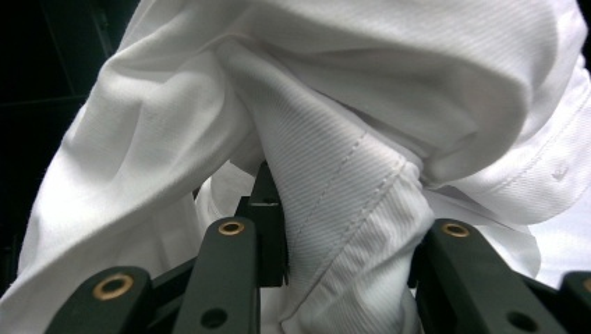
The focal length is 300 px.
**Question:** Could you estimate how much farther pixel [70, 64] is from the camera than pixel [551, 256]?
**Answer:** 59.8 cm

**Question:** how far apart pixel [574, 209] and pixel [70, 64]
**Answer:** 128.9 cm

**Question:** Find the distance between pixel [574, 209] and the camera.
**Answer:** 42.6 cm

